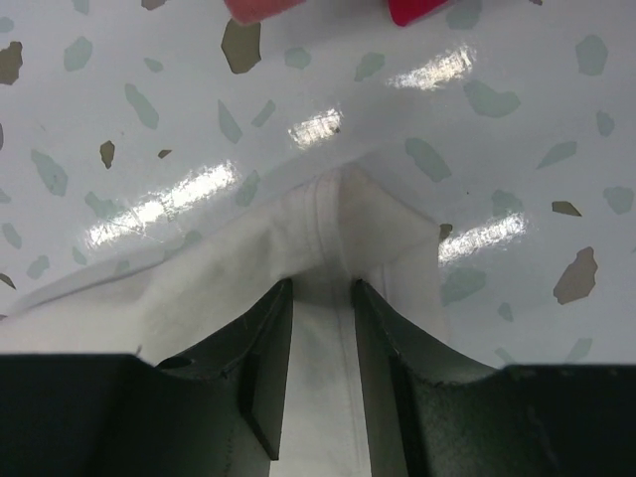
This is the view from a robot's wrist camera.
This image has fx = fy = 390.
> quick check: the spot at pixel (70, 164) or the spot at pixel (218, 359) closer to cam?
spot at pixel (218, 359)
> quick check: the spot at pixel (294, 380) or the spot at pixel (576, 100) closer to cam?
spot at pixel (576, 100)
> Along the viewing direction, how far away is the spot at pixel (268, 422), in inches? Leave out the unit.
3.6
> Okay, the spot at pixel (4, 321) versus the spot at pixel (16, 147): which one's closer to the camera?
spot at pixel (16, 147)
> Can you estimate how far the spot at pixel (4, 321) is from the spot at pixel (218, 359), in inches? Leave out the unit.
6.4
> Say how far the spot at pixel (70, 164) is from the spot at pixel (294, 380). Use inches. Leave out the unit.
5.1
